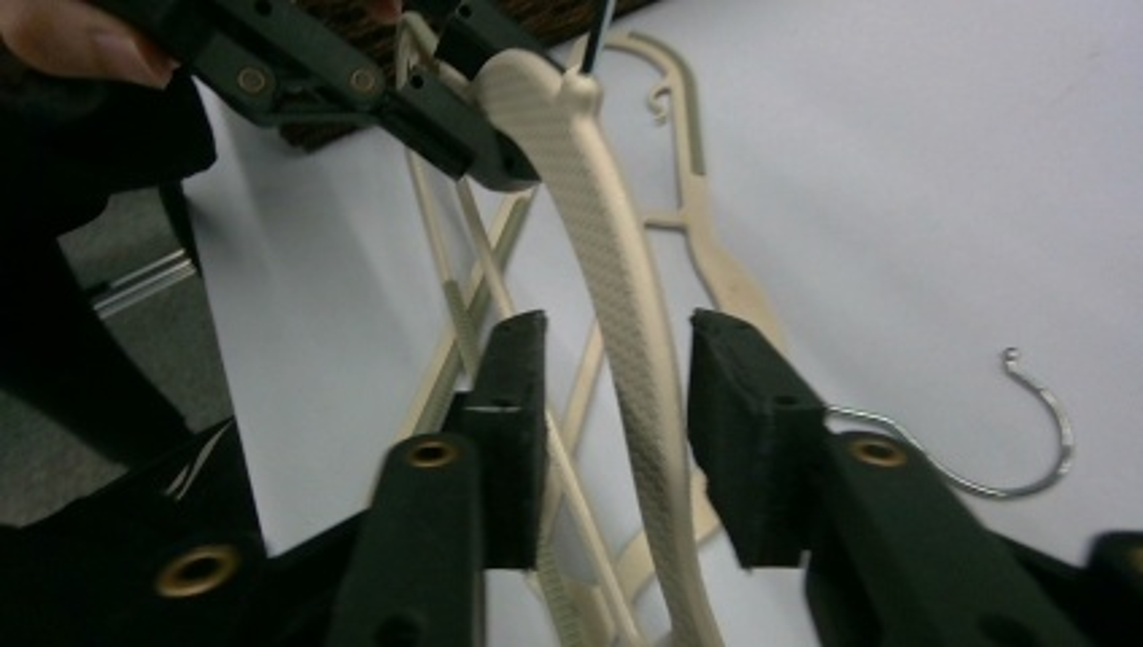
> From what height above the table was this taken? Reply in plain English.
The camera is at 18.6 centimetres.
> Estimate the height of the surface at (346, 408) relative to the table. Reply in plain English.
Its height is 0.0 centimetres.
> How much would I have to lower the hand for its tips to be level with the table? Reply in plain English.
I'd estimate 8.9 centimetres.
